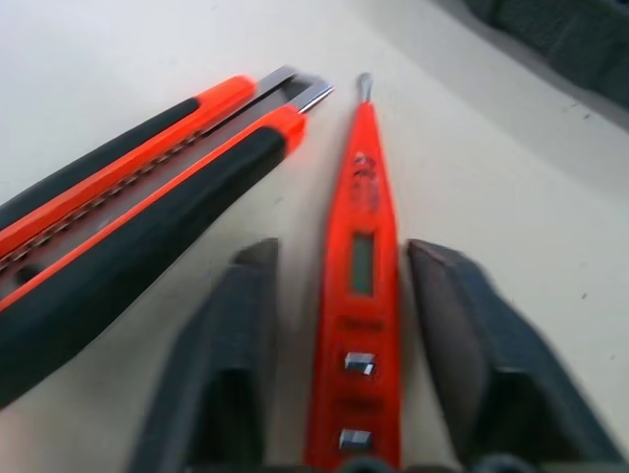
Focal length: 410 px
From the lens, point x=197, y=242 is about 0.110 meters away.
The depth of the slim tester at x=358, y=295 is 0.090 meters.
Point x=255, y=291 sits 0.089 meters from the camera.
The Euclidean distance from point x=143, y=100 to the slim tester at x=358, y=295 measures 0.098 meters.
